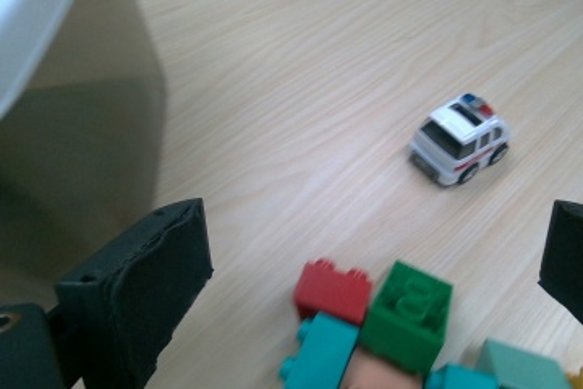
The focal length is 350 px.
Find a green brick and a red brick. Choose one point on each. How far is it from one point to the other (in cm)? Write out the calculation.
Green brick: at (408, 313), depth ≈ 15.2 cm
Red brick: at (332, 289), depth ≈ 15.2 cm
Gap across the image ≈ 3.5 cm
Depth gap = 15.2 - 15.2 = 0.0 cm
Total distance = √(gap across the image² + depth gap²) = √(3.5² + 0.0²) = 3.5 cm
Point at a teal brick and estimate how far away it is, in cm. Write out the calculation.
Location: (321, 359)
Opposite edges: (298, 348), (345, 367)
Apparent span = √((345 - 298)² + (367 - 348)²) = 51 px
Physical span ≈ 2.0 cm
Distance from the camera = focal length × physical span / apparent span = 350 × 2.0 / 51 = 13.7 cm
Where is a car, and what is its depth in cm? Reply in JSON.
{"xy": [460, 148], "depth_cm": 19.9}
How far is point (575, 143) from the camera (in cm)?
24.4
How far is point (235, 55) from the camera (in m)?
0.30
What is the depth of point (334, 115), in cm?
25.7
